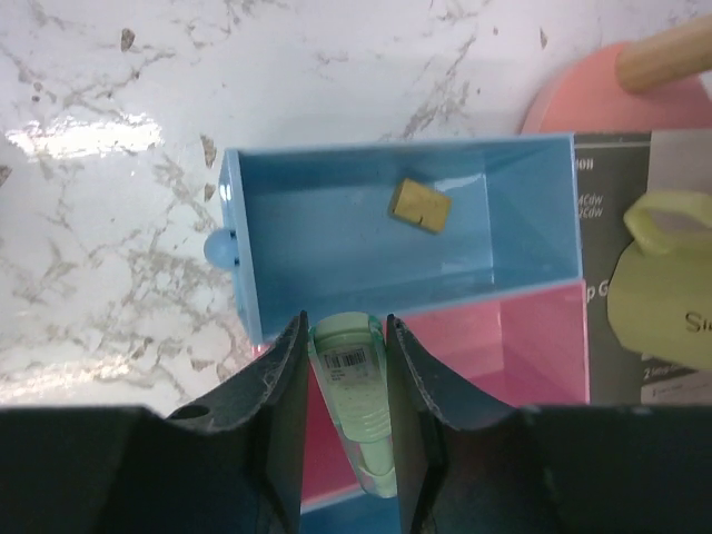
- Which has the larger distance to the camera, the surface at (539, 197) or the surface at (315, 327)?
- Farther: the surface at (539, 197)
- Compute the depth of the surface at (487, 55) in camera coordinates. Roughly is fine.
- Estimated at 272 millimeters.
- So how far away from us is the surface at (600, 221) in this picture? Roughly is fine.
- The depth is 267 millimeters.
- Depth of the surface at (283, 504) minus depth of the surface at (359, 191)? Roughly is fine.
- Depth difference is -172 millimeters.
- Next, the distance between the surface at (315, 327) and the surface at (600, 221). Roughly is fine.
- Close to 213 millimeters.
